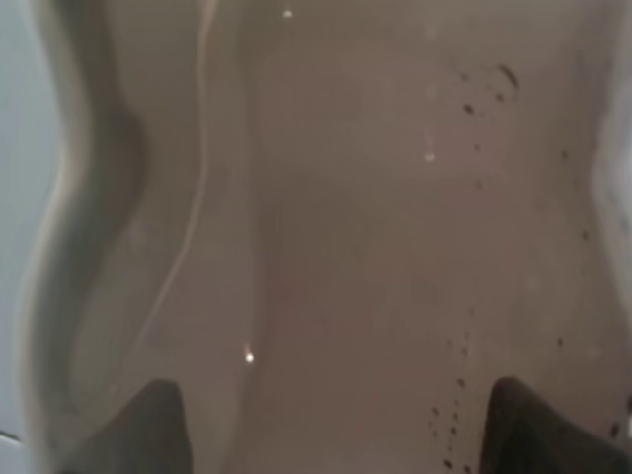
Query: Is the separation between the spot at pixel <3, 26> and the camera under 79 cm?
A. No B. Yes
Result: B
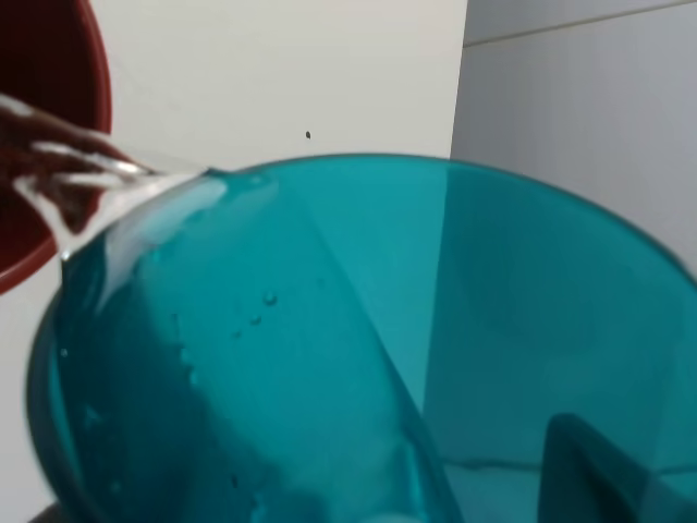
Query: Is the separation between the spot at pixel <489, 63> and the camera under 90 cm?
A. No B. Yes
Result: B
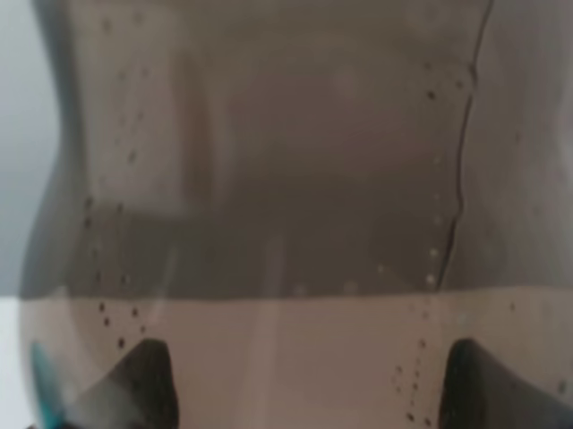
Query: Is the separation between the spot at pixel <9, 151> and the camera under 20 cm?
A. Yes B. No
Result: B
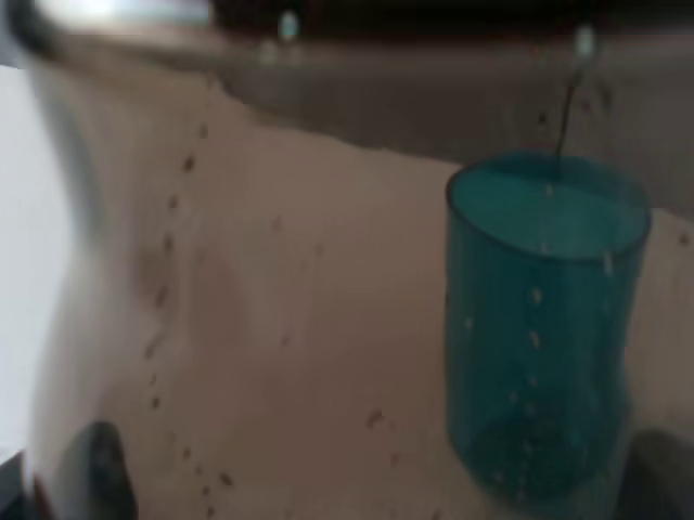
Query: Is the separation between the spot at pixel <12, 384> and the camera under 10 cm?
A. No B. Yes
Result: A
